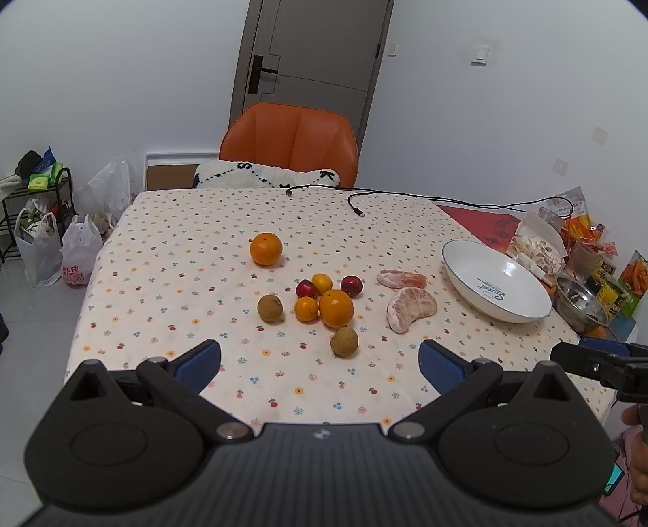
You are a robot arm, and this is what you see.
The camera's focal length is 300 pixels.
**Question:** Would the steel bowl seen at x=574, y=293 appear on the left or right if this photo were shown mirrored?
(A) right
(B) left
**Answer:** B

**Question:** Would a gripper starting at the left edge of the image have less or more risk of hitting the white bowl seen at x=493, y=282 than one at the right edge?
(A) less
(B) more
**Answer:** A

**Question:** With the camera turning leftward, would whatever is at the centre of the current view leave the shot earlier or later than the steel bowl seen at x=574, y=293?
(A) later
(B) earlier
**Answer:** A

